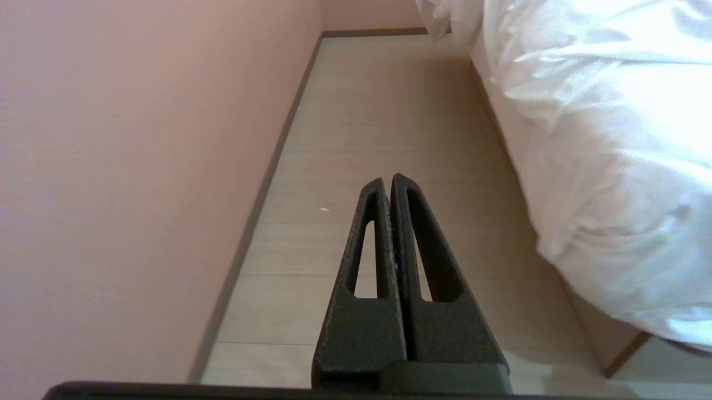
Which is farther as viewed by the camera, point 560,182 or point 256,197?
point 256,197

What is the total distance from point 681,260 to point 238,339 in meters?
0.84

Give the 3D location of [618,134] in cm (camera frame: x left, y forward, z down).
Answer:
(-33.4, 45.7, -9.1)

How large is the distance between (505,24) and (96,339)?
89.4cm

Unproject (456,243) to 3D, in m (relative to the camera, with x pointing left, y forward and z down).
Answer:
(-0.288, 1.036, 0.107)

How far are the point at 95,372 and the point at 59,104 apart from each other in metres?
0.37

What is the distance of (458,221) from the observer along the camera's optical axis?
109.7 centimetres

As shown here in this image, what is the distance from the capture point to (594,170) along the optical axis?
465mm

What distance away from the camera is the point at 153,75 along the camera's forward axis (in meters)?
0.65

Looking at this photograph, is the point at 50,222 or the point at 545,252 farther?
the point at 545,252

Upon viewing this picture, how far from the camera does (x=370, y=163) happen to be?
1329 millimetres

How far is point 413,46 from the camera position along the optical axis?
6.991 ft

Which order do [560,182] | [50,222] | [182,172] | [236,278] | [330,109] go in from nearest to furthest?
1. [50,222]
2. [560,182]
3. [182,172]
4. [236,278]
5. [330,109]

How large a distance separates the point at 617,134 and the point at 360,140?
3.431 feet

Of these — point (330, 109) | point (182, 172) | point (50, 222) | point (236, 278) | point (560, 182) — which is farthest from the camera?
point (330, 109)

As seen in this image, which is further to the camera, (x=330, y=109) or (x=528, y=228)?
(x=330, y=109)

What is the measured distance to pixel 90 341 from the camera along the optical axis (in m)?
0.51

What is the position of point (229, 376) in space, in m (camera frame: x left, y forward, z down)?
(0.281, 0.806, 0.381)

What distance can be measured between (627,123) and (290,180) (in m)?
1.00

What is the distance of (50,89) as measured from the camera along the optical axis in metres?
0.45

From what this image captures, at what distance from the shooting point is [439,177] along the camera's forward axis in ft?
4.10

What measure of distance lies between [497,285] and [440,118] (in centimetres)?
83.9

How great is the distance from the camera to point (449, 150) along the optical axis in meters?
1.36
